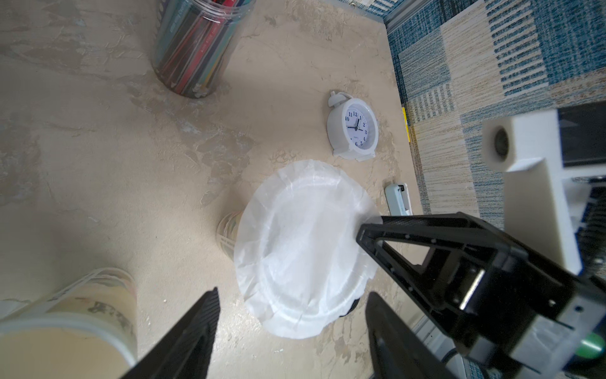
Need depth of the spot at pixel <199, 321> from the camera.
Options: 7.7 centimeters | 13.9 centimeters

7.7 centimeters

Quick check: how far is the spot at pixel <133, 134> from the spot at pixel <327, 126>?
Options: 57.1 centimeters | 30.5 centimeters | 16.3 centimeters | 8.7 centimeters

30.5 centimeters

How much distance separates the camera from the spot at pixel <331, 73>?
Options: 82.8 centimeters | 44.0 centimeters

44.0 centimeters

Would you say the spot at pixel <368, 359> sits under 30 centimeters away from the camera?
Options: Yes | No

No

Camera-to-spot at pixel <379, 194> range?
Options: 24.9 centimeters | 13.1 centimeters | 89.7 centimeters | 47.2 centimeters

47.2 centimeters

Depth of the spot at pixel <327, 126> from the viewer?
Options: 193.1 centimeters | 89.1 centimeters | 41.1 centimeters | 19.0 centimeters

41.1 centimeters

